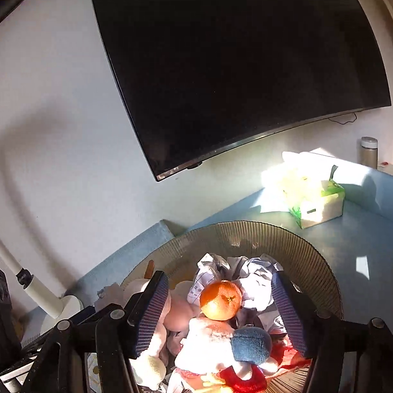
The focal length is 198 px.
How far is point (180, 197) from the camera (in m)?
0.416
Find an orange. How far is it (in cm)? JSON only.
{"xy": [221, 300], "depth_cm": 16.6}
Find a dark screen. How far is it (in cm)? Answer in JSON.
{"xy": [242, 69], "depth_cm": 24.9}
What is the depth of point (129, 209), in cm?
37.7
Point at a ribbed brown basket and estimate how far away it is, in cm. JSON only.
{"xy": [280, 240], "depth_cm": 25.6}
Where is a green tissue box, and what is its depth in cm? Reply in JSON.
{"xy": [316, 198], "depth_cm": 31.6}
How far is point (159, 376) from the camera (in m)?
0.137
